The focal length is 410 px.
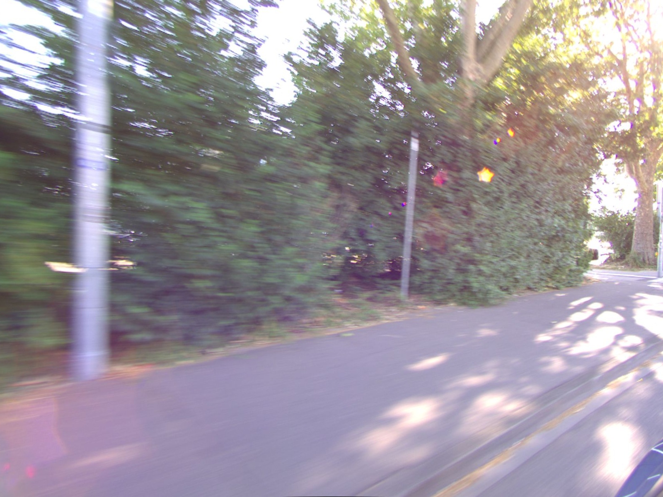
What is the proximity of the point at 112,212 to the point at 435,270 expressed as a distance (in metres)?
5.64

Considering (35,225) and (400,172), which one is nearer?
(35,225)

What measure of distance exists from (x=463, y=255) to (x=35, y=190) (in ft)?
22.2

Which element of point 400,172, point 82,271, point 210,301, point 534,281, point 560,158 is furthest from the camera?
point 534,281

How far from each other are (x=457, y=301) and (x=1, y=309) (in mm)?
6636

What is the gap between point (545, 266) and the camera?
1024 centimetres

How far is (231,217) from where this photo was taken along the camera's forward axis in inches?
187

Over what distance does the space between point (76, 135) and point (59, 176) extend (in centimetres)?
85

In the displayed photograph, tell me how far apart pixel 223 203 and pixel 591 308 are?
6.80 metres

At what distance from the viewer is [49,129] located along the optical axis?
4.32 m

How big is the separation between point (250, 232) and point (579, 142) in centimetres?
904

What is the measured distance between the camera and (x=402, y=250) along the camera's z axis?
24.5 feet

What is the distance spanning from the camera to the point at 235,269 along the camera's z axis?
4988 mm

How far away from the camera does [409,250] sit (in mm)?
7927

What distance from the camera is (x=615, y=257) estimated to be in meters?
21.7

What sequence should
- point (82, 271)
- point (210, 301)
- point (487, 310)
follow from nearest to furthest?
point (82, 271), point (210, 301), point (487, 310)

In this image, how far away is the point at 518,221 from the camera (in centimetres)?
903

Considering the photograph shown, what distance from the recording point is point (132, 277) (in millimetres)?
4328

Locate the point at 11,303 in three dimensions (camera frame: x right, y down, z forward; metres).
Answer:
(-3.04, 0.50, 3.93)

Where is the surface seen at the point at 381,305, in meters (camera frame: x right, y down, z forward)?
(0.84, 0.93, 6.96)

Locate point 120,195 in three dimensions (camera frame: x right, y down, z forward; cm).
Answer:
(-219, -53, 427)

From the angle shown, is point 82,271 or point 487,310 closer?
point 82,271
